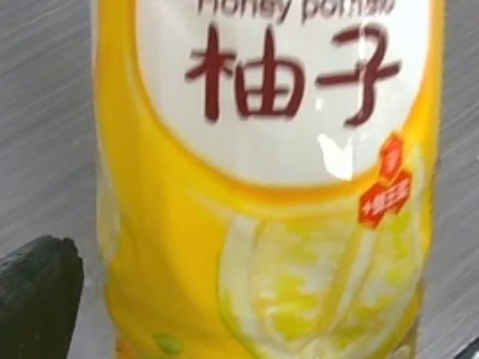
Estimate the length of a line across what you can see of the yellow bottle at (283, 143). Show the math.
Actual size ≈ 5.5 cm
Endpoints: (100, 143), (436, 143)
Apparent size = 436 - 100 = 336 px
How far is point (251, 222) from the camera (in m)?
0.107
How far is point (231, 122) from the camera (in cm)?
10.3
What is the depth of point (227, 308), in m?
0.111
